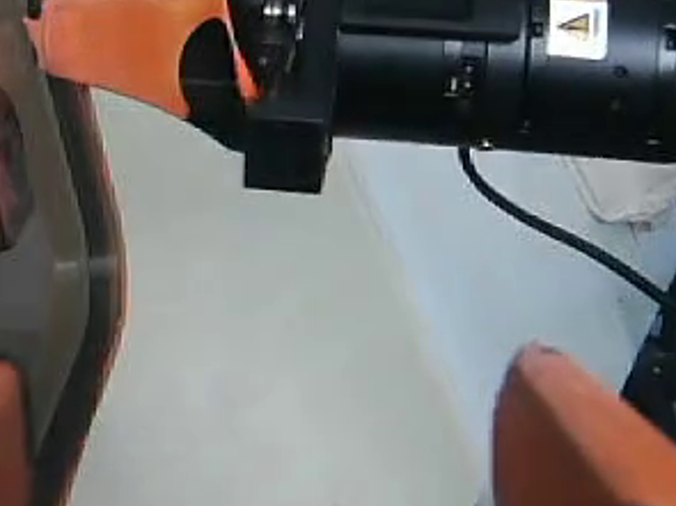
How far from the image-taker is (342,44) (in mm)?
320

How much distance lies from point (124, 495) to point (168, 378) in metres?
0.083

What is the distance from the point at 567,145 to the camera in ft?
1.094

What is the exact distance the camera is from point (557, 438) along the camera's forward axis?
104 millimetres

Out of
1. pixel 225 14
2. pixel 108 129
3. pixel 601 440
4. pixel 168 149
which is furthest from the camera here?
pixel 168 149

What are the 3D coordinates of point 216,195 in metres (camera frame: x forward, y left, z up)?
(0.744, 0.080, 0.038)

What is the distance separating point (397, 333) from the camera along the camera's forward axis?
93.0 cm

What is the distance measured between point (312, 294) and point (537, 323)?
529 millimetres

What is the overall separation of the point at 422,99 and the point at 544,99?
0.034m

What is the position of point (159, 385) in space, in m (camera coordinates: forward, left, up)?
(0.617, 0.097, -0.072)

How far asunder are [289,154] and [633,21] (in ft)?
0.340

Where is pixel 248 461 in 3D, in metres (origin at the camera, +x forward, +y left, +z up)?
(0.670, 0.053, -0.120)

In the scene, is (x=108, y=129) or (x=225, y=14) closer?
(x=225, y=14)

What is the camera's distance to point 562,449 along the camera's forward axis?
0.337 ft

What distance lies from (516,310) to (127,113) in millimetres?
659

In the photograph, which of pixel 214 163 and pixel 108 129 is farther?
pixel 214 163

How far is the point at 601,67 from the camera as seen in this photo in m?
0.319

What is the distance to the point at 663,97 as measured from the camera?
320 mm

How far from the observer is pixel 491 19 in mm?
317

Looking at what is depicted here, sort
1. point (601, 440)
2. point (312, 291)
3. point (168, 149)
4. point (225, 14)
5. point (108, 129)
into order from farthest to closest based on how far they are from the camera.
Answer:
1. point (312, 291)
2. point (168, 149)
3. point (108, 129)
4. point (225, 14)
5. point (601, 440)

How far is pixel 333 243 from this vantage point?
88.2cm

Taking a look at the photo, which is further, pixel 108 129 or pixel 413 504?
pixel 413 504

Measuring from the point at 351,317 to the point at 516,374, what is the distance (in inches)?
29.65
